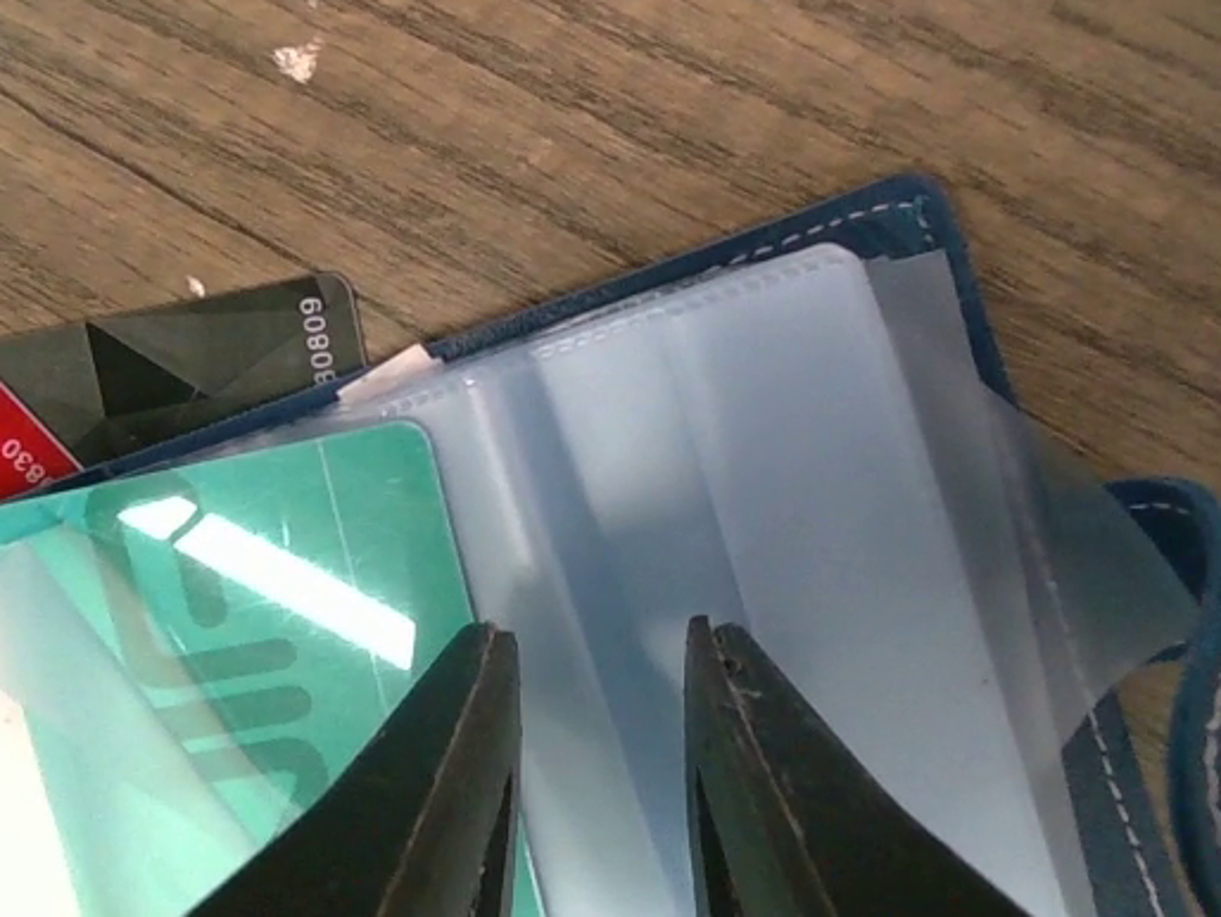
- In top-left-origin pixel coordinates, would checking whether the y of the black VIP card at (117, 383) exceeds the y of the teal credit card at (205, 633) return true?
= no
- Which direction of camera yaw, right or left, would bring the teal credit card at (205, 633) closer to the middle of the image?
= left
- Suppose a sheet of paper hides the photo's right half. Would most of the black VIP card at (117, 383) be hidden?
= no
